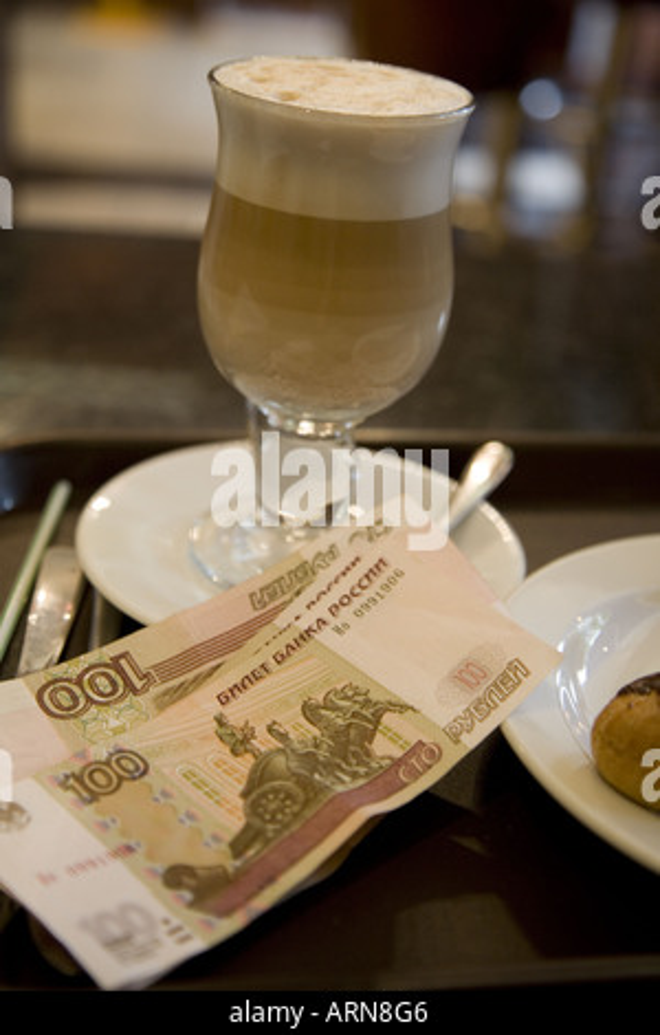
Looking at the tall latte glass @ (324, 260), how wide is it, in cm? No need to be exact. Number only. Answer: 7
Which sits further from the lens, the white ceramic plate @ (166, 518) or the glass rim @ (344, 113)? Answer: white ceramic plate
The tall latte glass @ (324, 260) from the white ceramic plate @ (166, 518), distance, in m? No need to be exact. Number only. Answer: 0.11
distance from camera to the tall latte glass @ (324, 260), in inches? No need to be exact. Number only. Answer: 21
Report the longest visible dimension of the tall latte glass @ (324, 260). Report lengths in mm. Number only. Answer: 150
